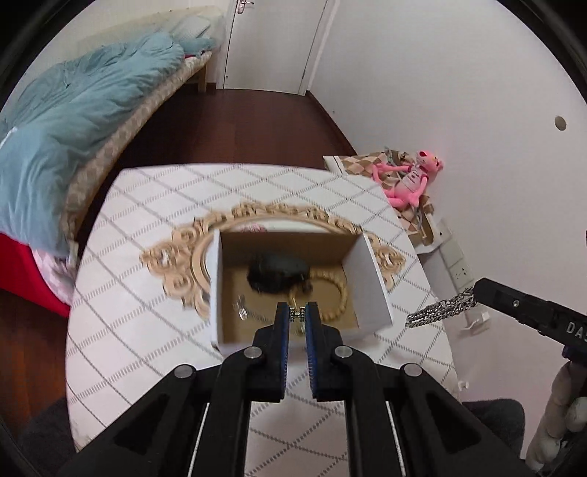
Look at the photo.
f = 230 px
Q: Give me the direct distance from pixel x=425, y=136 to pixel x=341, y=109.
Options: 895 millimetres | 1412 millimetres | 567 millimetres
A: 895 millimetres
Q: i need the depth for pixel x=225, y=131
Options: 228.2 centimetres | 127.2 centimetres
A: 127.2 centimetres
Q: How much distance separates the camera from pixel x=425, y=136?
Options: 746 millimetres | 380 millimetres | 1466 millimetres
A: 746 millimetres
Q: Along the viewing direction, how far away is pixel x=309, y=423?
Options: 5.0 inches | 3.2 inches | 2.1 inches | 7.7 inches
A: 7.7 inches
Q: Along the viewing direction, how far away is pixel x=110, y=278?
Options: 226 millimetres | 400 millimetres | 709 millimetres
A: 226 millimetres
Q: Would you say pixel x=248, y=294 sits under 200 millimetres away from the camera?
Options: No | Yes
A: No
